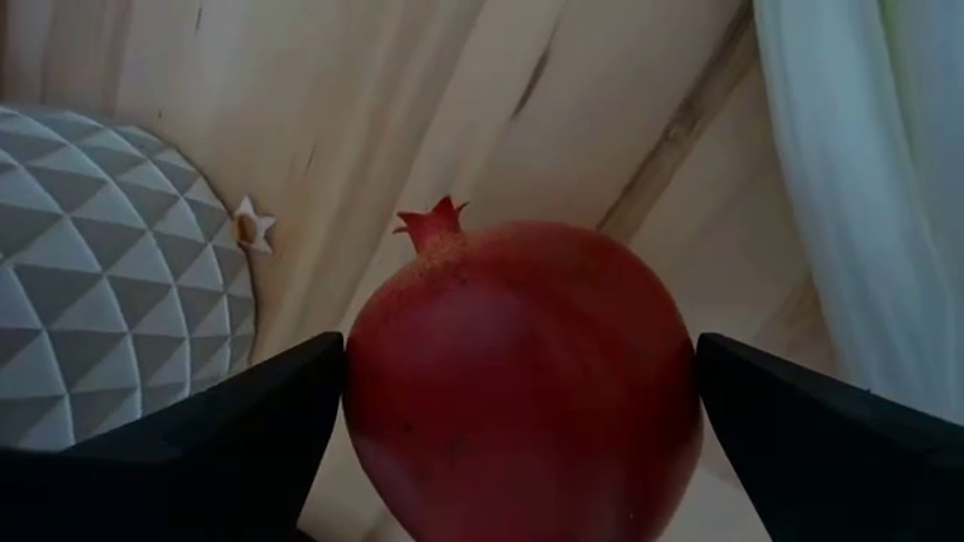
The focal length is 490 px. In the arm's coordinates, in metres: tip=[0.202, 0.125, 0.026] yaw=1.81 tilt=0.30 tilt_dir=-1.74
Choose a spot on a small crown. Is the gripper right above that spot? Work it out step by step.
Small crown: pixel (436, 225)
Where the gripper would land: (530, 361)
Gap right in the picture ≈ -0.025 m
Gap up in the picture ≈ 0.029 m
Picture right, in the arm's axes = (cos(yaw), sin(yaw)) = (cos(1.81), sin(1.81)) = (-0.237, 0.972)
Picture up, in the arm's axes = (-sin(yaw), cos(yaw)) = (-0.972, -0.237)
Move = gap right * picture right + gap up * picture up = -0.025 * (-0.237, 0.972) + 0.029 * (-0.972, -0.237) = (-0.022, -0.031) m
Goal = tip + move = (0.202, 0.125) + (-0.022, -0.031) = (0.180, 0.094) m
Length of the move = sqrt((-0.022)^2 + (-0.031)^2) = 0.038 m
Lined up (within 0.02 m)? 0.038 >= 0.02, so no
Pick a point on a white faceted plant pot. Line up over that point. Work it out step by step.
White faceted plant pot: pixel (113, 271)
Where the gripper would land: (530, 361)
Gap right in the picture ≈ -0.126 m
Gap up in the picture ≈ 0.012 m
Picture right, in the arm's axes = (cos(yaw), sin(yaw)) = (cos(1.81), sin(1.81)) = (-0.237, 0.972)
Picture up, in the arm's axes = (-sin(yaw), cos(yaw)) = (-0.972, -0.237)
Move = gap right * picture right + gap up * picture up = -0.126 * (-0.237, 0.972) + 0.012 * (-0.972, -0.237) = (0.018, -0.125) m
Goal = tip + move = (0.202, 0.125) + (0.018, -0.125) = (0.220, 0.000) m
Length of the move = sqrt(0.018^2 + (-0.125)^2) = 0.126 m
Lined up to begin with (within 0.02 m)? 0.126 >= 0.02, so no
